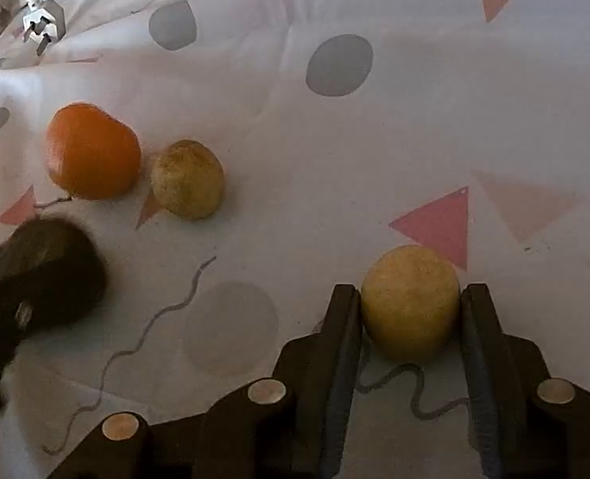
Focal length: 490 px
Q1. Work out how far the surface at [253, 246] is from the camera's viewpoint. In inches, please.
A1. 6.0 in

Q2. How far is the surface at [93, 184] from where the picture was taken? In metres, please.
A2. 0.171 m

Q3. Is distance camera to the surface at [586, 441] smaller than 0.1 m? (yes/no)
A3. Yes

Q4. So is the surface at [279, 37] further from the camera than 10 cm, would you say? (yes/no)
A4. Yes

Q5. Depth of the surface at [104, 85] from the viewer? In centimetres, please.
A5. 22.7 cm

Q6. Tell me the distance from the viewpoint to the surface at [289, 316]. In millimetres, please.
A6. 137 mm

